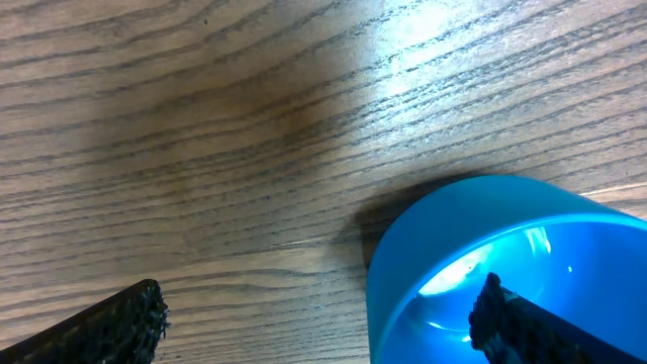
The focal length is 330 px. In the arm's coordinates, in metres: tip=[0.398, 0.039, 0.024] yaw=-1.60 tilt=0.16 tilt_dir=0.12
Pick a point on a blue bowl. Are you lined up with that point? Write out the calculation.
Blue bowl: pixel (503, 225)
Going straight down, the gripper lands at: (324, 248)
Offset right in the picture ≈ 0.039 m
Offset up in the picture ≈ 0.031 m
Picture right, in the arm's axes = (cos(yaw), sin(yaw)) = (cos(-1.60), sin(-1.60)) = (-0.029, -1.000)
Picture up, in the arm's axes = (-sin(yaw), cos(yaw)) = (1.000, -0.029)
Move = offset right × picture right + offset up × picture up = 0.039 × (-0.029, -1.000) + 0.031 × (1.000, -0.029) = (0.030, -0.040) m
New position = tip + move = (0.398, 0.039) + (0.030, -0.040) = (0.428, -0.001) m
Distance to move = √(0.030² + (-0.040)²) = 0.050 m
Lined up (within 0.02 m)? 0.050 ≥ 0.02, so no
